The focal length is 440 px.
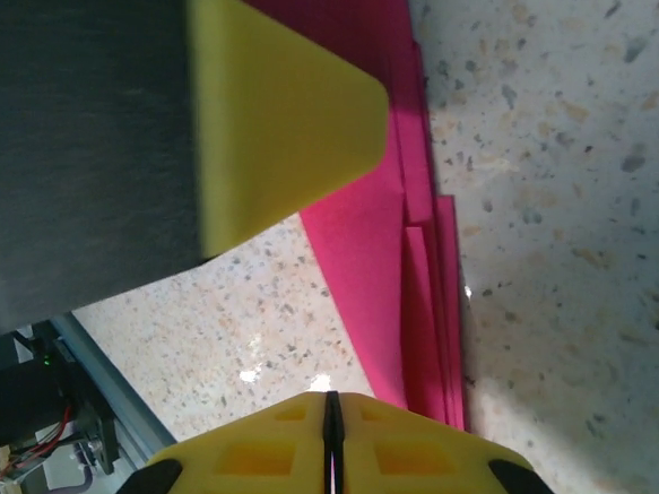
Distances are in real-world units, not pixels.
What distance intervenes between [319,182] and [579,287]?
51 millimetres

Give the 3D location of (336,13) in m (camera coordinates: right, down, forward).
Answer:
(0.002, -0.054, 0.102)

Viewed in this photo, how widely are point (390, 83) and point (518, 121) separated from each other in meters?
0.030

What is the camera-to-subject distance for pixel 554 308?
8.4cm

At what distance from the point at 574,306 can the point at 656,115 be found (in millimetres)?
35

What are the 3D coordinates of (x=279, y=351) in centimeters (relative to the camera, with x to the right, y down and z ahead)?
(-1.7, 3.6, 15.5)

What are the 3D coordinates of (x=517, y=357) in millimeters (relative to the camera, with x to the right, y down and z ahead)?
(39, 23, 92)

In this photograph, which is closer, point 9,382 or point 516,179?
point 516,179

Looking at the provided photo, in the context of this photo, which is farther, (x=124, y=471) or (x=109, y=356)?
(x=124, y=471)

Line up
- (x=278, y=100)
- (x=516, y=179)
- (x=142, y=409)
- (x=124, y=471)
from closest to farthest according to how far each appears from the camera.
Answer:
(x=278, y=100) < (x=516, y=179) < (x=142, y=409) < (x=124, y=471)

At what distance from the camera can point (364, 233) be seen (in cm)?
11.2

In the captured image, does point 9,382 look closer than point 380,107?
No

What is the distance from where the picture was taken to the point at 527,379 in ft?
0.300

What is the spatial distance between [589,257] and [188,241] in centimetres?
6.8

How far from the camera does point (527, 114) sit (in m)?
0.080

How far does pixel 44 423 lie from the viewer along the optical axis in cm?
37.7

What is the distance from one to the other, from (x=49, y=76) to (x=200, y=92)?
17 millimetres

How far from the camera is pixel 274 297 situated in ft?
0.491

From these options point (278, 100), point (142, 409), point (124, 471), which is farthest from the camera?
point (124, 471)

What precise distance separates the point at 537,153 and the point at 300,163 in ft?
0.144

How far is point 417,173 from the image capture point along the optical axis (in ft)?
0.321

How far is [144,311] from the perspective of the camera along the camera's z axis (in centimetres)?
24.1

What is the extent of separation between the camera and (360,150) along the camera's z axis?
7.9 cm
